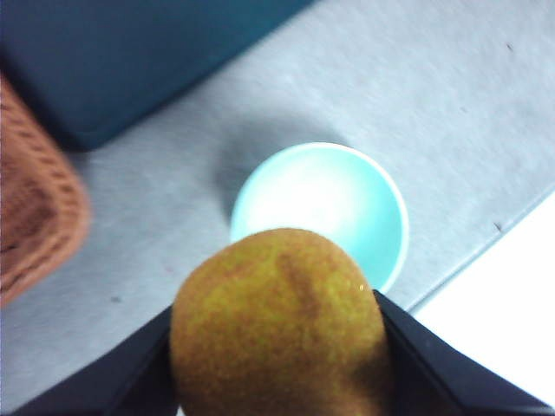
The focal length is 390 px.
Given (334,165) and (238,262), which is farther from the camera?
(334,165)

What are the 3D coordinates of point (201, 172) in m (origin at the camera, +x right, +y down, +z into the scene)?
(-0.064, -0.028, 0.308)

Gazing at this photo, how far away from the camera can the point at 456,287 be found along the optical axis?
1.119 ft

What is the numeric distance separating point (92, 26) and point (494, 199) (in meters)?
0.356

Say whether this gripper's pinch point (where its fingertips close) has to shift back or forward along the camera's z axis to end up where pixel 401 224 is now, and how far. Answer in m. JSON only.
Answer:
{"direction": "forward", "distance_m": 0.151}

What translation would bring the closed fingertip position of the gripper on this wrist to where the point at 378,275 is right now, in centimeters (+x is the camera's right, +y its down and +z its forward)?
(6.6, 1.8, 15.5)

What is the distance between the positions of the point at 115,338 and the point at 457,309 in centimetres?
27.7

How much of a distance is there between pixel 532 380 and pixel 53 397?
1.295ft

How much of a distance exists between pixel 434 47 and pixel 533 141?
0.405 ft

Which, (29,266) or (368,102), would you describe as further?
(368,102)

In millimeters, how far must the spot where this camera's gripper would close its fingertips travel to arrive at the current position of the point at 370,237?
185

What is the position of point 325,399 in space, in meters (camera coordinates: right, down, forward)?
(0.008, 0.037, 0.077)

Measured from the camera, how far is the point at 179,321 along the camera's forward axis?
8.9 centimetres

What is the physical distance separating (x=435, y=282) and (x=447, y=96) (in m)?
0.161

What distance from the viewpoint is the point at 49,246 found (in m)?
0.231

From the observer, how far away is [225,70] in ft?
1.032

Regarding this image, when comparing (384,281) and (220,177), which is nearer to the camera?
(384,281)

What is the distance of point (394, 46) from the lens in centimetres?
33.8

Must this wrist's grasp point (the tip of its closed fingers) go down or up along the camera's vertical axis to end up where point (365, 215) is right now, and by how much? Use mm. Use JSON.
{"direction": "up", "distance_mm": 24}

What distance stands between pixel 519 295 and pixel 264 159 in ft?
0.825

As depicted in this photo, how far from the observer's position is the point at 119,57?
299 millimetres

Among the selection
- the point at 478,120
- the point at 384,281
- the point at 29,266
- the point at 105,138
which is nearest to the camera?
the point at 29,266

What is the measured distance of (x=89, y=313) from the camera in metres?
0.292

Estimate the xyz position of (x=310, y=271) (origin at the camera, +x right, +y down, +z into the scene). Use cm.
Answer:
(0.6, 1.4, 8.7)

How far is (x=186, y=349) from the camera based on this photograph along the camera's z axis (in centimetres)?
8.4

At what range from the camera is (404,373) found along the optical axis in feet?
0.300

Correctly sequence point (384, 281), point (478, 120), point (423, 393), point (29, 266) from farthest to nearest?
point (478, 120) > point (384, 281) > point (29, 266) > point (423, 393)
